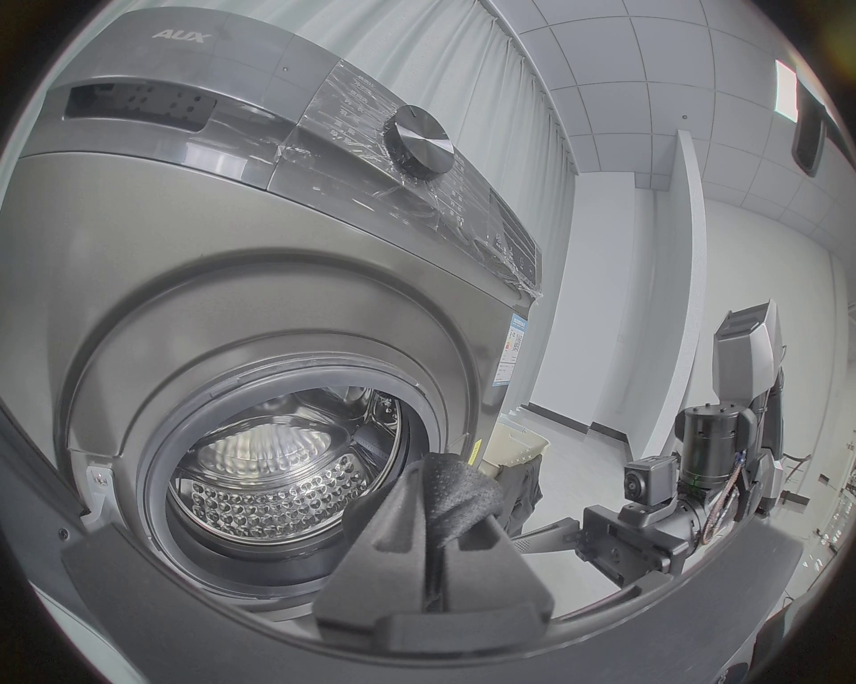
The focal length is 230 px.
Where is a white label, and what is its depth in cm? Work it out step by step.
Position in the image: (518, 324)
Opposite edges: (500, 384), (520, 317)
Size in pixels = sqrt((520 - 500)**2 + (384 - 317)**2) = 70 px
Actual size ~ 11.2 cm
Distance from the camera = focal length * actual size / size in pixels = 230 * 11.2 / 70 = 36.8 cm
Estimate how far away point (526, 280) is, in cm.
31.1
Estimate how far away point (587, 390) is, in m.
2.018
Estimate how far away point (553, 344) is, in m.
2.230
